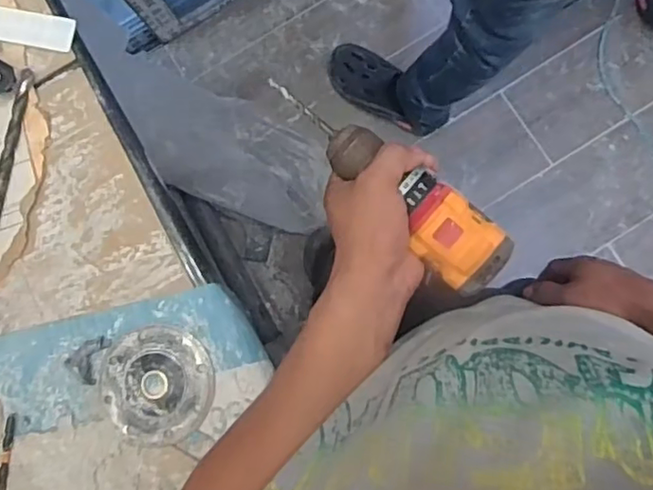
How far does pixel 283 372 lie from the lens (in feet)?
1.422

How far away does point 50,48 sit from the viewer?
0.475 meters

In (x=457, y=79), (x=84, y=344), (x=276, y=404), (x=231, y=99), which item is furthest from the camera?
(x=231, y=99)

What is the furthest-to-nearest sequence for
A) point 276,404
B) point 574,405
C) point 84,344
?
point 84,344
point 276,404
point 574,405

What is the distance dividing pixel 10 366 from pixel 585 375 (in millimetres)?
397

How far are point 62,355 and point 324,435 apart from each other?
224mm

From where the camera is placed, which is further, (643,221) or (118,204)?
(643,221)

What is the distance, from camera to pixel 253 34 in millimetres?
1368

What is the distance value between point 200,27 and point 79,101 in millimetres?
964

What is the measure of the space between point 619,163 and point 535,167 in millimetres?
175

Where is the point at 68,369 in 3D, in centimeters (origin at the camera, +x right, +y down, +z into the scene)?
(-19.4, 9.1, 46.9)

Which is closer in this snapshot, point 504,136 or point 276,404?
point 276,404

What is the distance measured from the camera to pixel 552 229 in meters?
1.340

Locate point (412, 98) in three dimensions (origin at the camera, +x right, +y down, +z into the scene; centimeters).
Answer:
(16.9, -29.1, 118.9)

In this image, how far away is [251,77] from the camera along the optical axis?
1386 mm

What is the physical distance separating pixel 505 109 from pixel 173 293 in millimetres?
1076

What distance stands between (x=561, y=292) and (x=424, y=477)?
1.172 ft

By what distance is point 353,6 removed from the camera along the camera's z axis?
135.8 centimetres

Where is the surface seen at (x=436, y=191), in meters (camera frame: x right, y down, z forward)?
(0.079, -0.040, 0.444)

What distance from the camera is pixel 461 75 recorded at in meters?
1.047

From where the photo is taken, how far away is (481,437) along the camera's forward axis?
31.8 cm

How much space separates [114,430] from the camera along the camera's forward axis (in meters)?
0.465

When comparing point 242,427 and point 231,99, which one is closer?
point 242,427
